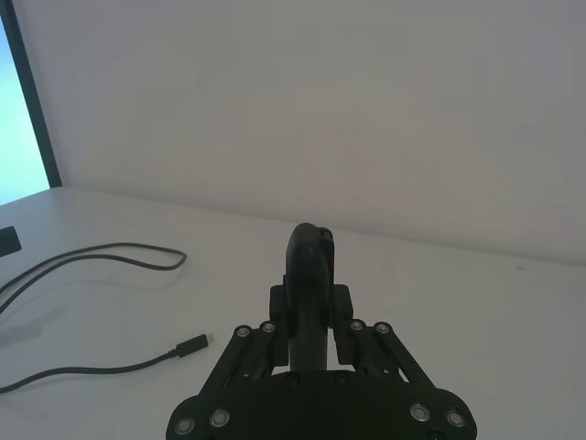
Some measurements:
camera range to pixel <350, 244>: 20.8 in
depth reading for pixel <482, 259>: 19.2 in
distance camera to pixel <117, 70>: 24.1 in
